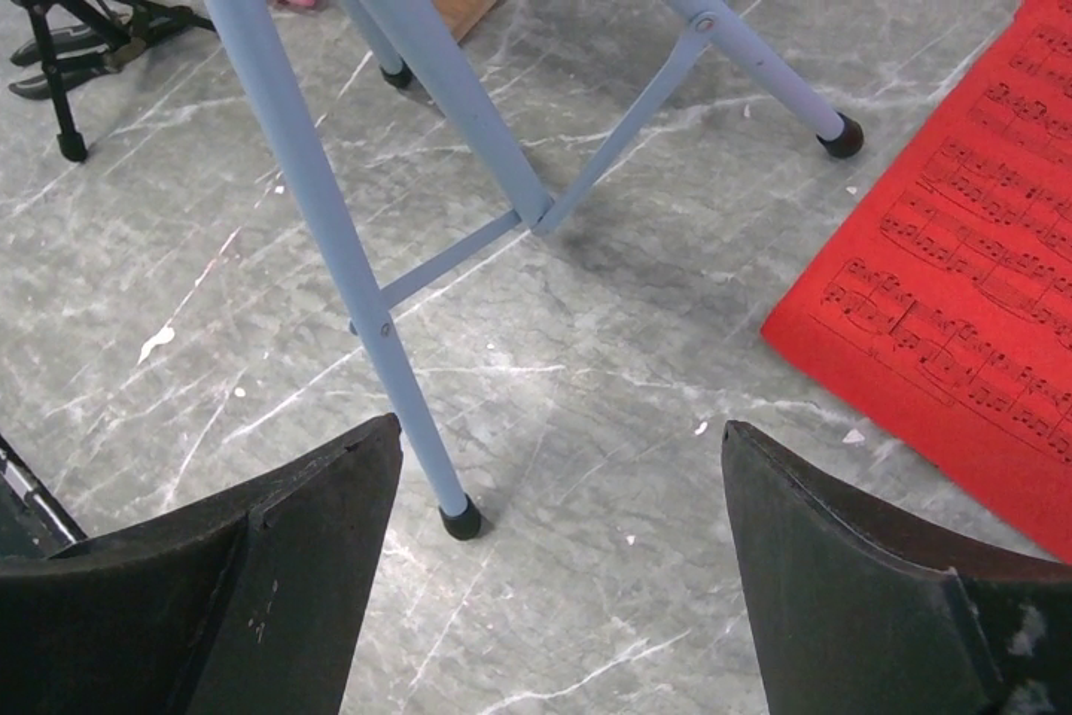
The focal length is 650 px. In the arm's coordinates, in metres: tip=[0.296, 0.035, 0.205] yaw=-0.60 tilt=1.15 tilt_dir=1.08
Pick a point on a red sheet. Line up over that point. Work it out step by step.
Red sheet: pixel (989, 312)
Where the gripper would land: (663, 489)
Offset right in the picture ≈ 0.164 m
Offset up in the picture ≈ 0.084 m
Picture right, in the arm's axes = (cos(yaw), sin(yaw)) = (cos(-0.60), sin(-0.60)) = (0.825, -0.565)
Picture up, in the arm's axes = (-sin(yaw), cos(yaw)) = (0.565, 0.825)
Move = offset right × picture right + offset up × picture up = 0.164 × (0.825, -0.565) + 0.084 × (0.565, 0.825) = (0.183, -0.023) m
Target = tip + move = (0.296, 0.035) + (0.183, -0.023) = (0.479, 0.012) m
Distance to move = √(0.183² + (-0.023)²) = 0.184 m
Lined up already (within 0.02 m)? 0.184 ≥ 0.02, so no
